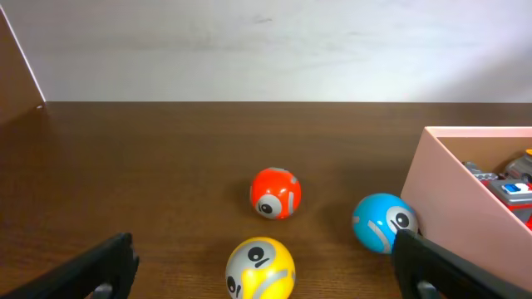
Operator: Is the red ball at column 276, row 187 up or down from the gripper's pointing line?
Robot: down
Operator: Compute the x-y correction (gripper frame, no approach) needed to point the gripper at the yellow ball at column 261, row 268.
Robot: left: 0.1 inches; down: 3.8 inches
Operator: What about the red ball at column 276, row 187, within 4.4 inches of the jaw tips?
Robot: no
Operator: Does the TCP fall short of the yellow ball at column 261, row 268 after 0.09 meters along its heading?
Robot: no
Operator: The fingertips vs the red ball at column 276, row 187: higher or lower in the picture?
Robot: lower
